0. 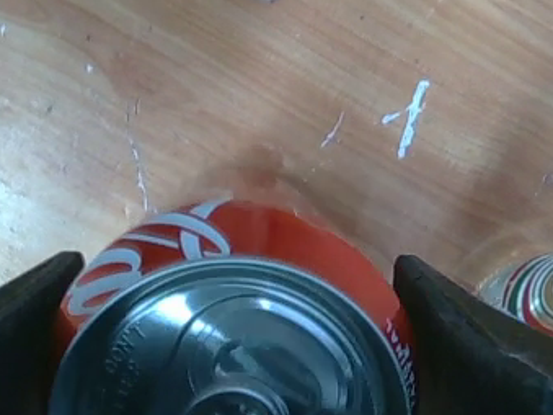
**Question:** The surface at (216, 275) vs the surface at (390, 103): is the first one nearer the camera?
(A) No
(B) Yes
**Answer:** B

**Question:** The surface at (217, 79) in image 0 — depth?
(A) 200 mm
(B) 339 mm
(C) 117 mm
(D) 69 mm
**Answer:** A

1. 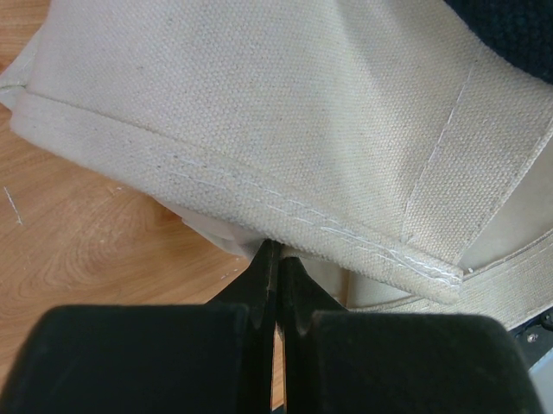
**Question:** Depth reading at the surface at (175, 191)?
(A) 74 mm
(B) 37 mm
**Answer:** A

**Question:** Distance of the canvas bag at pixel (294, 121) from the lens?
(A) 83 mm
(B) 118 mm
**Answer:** A

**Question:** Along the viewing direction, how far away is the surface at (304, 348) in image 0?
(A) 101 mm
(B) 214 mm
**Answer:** A

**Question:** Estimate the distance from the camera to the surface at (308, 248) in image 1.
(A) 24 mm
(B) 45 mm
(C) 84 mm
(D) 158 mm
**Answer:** C

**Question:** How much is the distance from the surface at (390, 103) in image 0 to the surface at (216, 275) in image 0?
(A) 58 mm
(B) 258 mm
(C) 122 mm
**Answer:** C

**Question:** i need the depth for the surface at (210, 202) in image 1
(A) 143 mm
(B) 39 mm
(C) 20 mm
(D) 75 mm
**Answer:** D

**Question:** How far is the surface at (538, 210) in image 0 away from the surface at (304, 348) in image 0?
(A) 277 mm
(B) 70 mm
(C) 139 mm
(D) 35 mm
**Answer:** C

